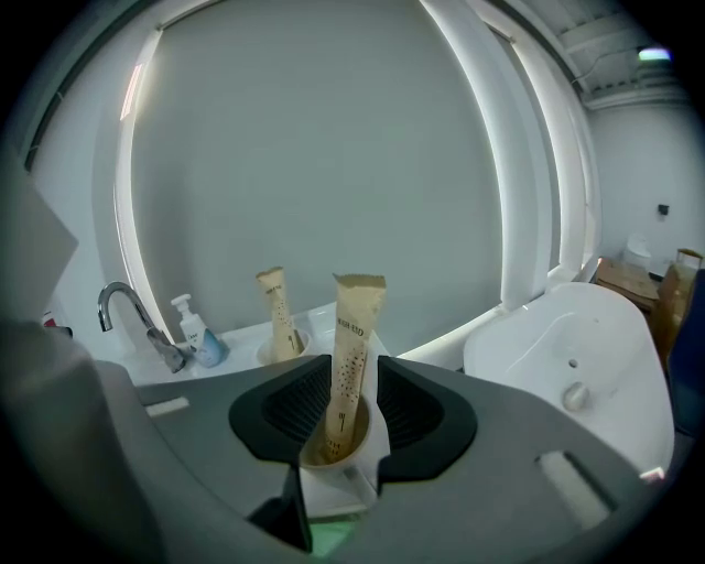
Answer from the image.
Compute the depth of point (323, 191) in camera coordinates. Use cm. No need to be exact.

About 45 centimetres

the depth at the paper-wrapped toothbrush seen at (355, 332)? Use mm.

About 106 millimetres

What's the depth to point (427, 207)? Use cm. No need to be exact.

About 53 centimetres

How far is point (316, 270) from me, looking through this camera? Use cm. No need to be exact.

About 51 centimetres

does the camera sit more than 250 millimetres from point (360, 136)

Yes

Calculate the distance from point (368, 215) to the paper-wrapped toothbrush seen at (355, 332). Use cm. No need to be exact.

About 45 centimetres

